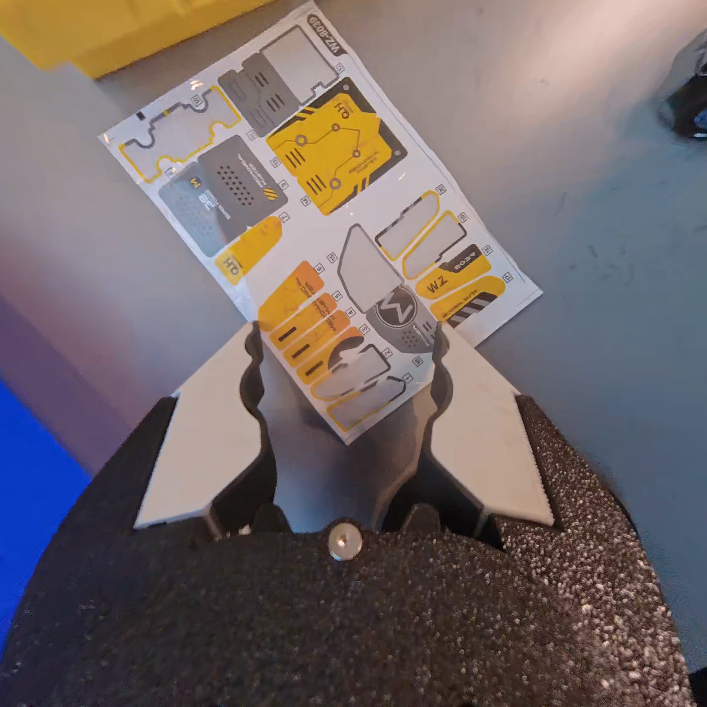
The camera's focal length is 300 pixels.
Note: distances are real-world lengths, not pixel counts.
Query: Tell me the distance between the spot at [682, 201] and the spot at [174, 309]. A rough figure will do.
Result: Approx. 11 inches
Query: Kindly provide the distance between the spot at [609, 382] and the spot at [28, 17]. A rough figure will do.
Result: Approx. 11 inches
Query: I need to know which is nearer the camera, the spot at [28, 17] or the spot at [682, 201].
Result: The spot at [28, 17]
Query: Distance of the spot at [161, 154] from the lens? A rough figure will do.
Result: Approx. 6 inches
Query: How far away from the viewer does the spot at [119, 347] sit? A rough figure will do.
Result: Approx. 6 inches
